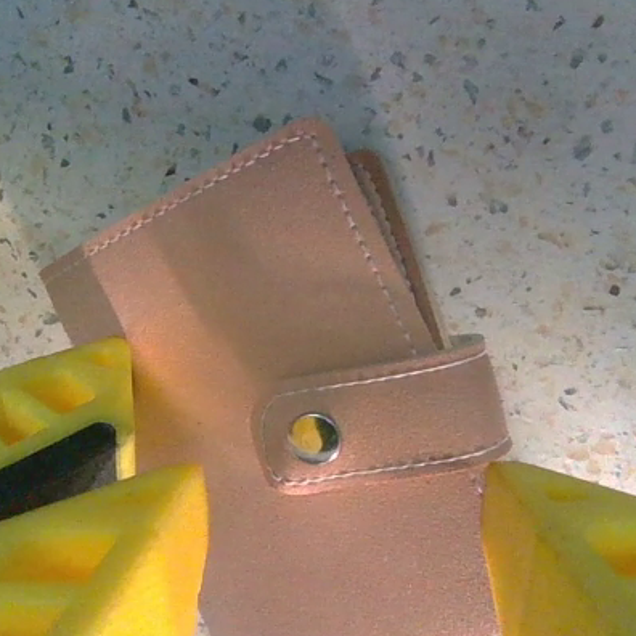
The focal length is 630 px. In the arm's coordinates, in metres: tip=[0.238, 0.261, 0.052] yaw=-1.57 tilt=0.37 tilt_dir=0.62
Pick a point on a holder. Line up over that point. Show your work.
Holder: pixel (285, 304)
Going straight down, the gripper lands at: (366, 443)
Offset right in the picture ≈ -0.016 m
Offset up in the picture ≈ 0.023 m
Picture right, in the arm's axes = (cos(yaw), sin(yaw)) = (cos(-1.57), sin(-1.57)) = (0.001, -1.000)
Picture up, in the arm's axes = (-sin(yaw), cos(yaw)) = (1.000, 0.001)
Move = offset right × picture right + offset up × picture up = -0.016 × (0.001, -1.000) + 0.023 × (1.000, 0.001) = (0.023, 0.016) m
Goal = tip + move = (0.238, 0.261) + (0.023, 0.016) = (0.261, 0.277) m
Length of the move = √(0.023² + 0.016²) = 0.028 m
Lined up already (within 0.02 m)? 0.028 ≥ 0.02, so no
